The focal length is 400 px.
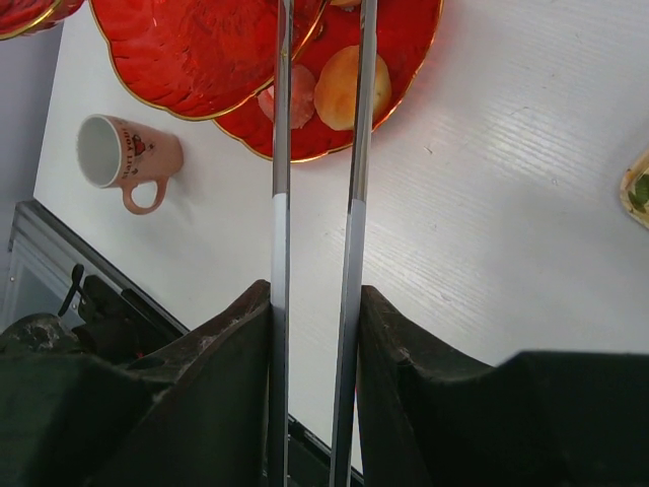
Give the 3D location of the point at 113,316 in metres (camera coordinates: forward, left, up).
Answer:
(0.504, 0.266, -0.096)

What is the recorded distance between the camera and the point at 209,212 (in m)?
0.44

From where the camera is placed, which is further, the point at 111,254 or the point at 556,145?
the point at 111,254

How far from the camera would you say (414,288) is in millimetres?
340

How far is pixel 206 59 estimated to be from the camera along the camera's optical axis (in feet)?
0.86

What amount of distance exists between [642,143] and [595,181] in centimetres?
3.4

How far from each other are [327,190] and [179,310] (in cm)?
24.4

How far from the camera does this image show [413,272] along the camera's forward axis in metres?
0.34

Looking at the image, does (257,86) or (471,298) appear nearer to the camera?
(257,86)

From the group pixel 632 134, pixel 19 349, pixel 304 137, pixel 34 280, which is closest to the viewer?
pixel 632 134

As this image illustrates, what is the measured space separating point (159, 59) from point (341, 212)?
18.7 centimetres

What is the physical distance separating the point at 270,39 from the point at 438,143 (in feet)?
0.50

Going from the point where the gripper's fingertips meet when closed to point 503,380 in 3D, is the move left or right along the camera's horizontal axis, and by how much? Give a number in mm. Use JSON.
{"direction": "right", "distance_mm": 20}

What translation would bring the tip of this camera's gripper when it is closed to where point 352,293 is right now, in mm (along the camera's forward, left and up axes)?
(-25, -12, 2)

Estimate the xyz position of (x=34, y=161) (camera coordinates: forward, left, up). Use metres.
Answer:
(0.593, 0.432, 0.118)

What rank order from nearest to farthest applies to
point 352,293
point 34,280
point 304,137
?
1. point 352,293
2. point 304,137
3. point 34,280

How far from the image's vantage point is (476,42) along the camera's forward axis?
29.5 centimetres

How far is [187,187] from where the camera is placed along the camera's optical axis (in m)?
0.45

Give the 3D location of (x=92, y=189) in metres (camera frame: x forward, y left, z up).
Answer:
(0.525, 0.305, 0.068)

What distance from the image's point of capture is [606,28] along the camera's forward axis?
259 millimetres

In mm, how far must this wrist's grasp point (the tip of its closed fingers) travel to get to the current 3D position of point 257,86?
135

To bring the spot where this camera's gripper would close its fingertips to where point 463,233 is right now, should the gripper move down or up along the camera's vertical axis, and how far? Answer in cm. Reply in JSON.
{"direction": "up", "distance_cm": 2.4}

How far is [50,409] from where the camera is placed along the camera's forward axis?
0.102ft

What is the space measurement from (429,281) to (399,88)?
155 mm

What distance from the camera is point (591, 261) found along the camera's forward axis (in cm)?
27.8

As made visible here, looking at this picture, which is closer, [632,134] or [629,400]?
[629,400]

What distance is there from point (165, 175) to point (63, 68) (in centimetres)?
25.1
